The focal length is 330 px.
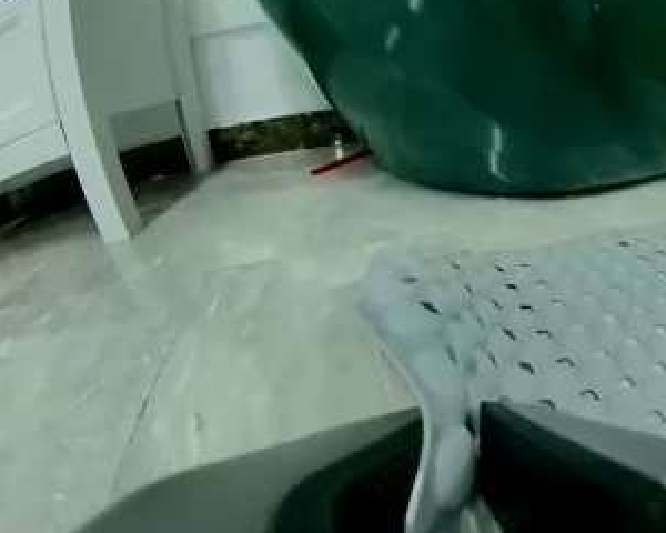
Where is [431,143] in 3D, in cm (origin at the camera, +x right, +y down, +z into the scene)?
(11.9, -15.9, 40.0)

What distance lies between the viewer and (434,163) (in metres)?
0.42

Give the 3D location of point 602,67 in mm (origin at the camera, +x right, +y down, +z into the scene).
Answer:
(264, -212, 233)

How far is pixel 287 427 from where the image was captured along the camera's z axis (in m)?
0.20

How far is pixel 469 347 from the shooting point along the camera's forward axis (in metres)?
0.18

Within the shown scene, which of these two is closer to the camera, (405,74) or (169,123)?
(405,74)

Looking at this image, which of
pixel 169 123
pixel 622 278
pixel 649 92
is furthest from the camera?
pixel 169 123

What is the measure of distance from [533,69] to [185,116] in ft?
2.71

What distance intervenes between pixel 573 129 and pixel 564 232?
12.7cm

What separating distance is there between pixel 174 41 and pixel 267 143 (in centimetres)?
34.2

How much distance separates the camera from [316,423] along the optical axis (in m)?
0.19

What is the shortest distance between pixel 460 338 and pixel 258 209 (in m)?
0.41

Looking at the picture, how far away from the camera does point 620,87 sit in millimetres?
242

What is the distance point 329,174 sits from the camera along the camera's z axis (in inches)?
25.01

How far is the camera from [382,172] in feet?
1.94

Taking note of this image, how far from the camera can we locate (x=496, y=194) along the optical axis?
1.338ft

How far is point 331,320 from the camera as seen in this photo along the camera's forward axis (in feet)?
0.87

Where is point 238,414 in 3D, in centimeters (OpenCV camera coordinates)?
(-6.2, 9.0, 21.2)

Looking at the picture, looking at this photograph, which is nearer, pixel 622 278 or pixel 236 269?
pixel 622 278

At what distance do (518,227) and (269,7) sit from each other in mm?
417

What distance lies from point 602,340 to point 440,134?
0.31 metres

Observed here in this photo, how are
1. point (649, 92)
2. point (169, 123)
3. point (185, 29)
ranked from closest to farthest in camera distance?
point (649, 92) → point (185, 29) → point (169, 123)
